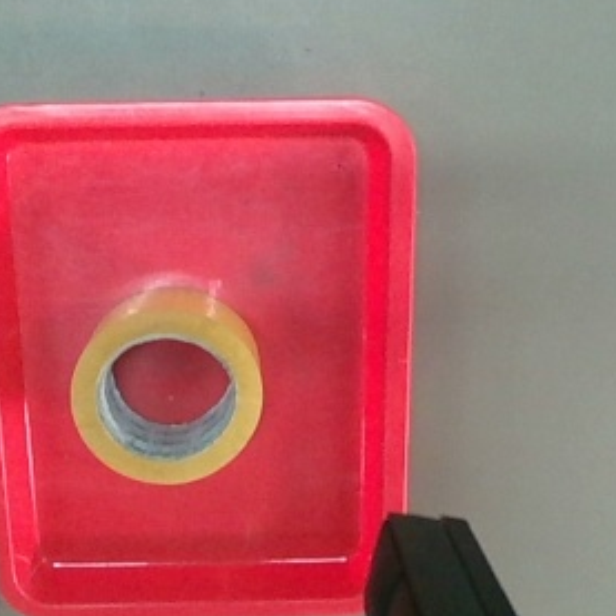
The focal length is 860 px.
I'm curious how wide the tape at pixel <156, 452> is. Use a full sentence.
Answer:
The real-world width of the tape at pixel <156, 452> is close to 11.0 centimetres.
